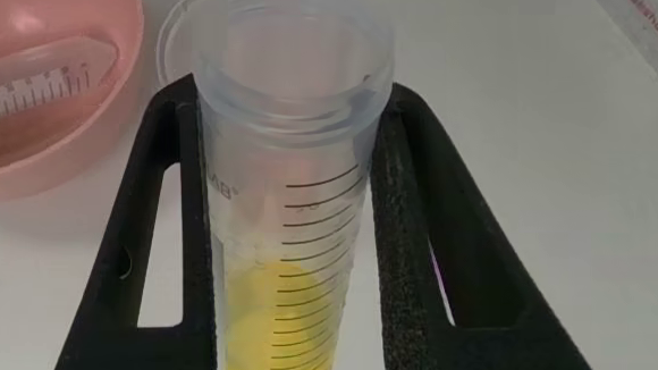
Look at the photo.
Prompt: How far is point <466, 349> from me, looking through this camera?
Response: 8.0 centimetres

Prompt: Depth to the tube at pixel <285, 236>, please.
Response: 12.4 centimetres

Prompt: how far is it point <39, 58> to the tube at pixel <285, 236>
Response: 27.7 centimetres

